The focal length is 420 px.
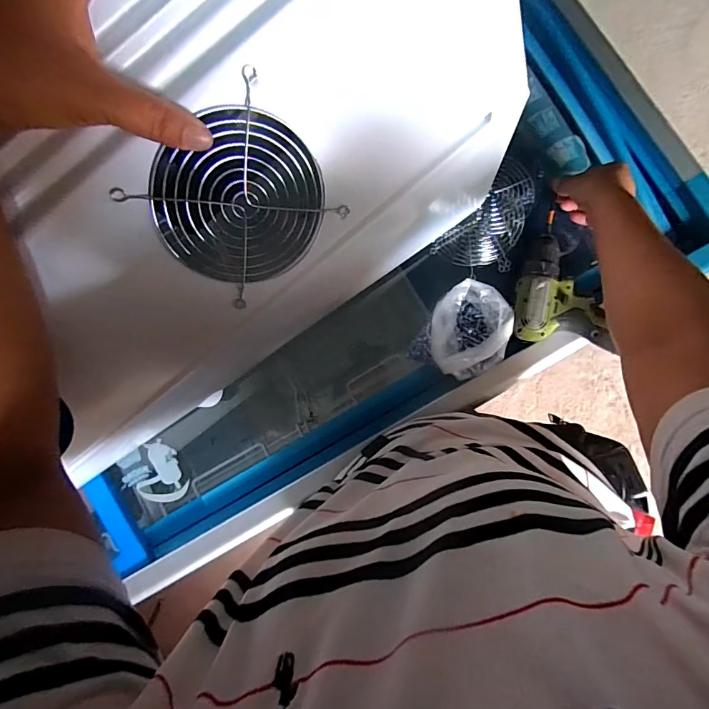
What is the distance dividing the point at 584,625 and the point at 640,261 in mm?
317

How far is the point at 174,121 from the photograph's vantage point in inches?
9.11

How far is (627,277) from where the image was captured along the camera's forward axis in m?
0.374

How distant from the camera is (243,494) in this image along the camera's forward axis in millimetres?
591

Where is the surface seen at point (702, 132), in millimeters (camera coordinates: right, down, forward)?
(1141, -727, 1369)

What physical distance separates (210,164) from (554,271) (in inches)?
17.63

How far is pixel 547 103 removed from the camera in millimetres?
581

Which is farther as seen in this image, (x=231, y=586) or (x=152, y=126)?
(x=231, y=586)

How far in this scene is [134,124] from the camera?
0.220 meters

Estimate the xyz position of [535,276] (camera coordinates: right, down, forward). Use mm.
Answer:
(233, -101, 538)

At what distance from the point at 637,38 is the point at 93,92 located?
185.9 centimetres

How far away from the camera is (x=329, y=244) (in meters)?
0.328

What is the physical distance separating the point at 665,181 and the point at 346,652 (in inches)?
26.91

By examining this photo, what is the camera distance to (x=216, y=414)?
820 mm

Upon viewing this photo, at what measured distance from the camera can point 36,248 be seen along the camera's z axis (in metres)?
0.247

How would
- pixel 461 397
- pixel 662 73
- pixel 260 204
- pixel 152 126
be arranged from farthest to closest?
pixel 662 73 → pixel 461 397 → pixel 260 204 → pixel 152 126

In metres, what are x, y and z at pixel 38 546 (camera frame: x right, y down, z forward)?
(-0.172, 0.104, 0.227)

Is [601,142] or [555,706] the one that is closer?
[555,706]

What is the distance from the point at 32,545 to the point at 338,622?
6.68 inches

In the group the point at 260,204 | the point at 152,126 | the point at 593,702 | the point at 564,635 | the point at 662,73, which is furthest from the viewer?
the point at 662,73

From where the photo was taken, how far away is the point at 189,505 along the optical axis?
23.74 inches
